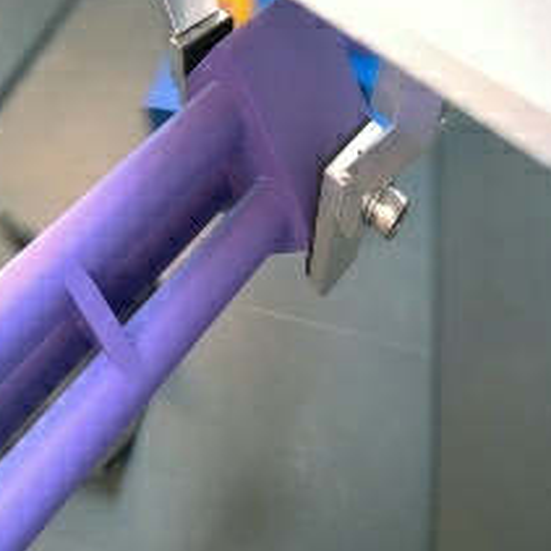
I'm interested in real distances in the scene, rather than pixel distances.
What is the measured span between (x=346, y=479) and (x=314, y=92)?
21.5cm

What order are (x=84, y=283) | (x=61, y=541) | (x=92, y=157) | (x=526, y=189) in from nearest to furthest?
(x=84, y=283) → (x=61, y=541) → (x=526, y=189) → (x=92, y=157)

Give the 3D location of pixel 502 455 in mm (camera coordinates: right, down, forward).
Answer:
(134, 80, 248)

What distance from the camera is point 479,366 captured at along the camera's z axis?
28.3 cm

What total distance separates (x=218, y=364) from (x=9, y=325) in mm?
237

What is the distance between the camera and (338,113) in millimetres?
128

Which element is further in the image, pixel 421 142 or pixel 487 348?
pixel 487 348

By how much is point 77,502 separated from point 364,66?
37.2 cm

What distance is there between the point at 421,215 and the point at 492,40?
343mm

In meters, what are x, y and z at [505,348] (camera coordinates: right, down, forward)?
(0.149, 0.036, 0.275)

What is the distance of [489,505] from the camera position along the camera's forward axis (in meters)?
0.24

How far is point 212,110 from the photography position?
11.0 centimetres

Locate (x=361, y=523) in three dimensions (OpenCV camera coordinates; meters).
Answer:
(0.055, 0.120, 0.266)

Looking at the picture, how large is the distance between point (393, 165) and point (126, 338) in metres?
0.07

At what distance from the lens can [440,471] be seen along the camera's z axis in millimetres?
273

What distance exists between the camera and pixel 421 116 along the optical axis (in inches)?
3.73

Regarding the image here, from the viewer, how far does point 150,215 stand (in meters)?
0.10

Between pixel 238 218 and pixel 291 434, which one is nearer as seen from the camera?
pixel 238 218

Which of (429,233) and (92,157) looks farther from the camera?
(92,157)

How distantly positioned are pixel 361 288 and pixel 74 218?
28.2 centimetres

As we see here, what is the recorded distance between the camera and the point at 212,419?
0.29m

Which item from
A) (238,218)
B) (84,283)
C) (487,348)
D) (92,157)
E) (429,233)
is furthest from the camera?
(92,157)

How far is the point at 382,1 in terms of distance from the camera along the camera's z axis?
64mm
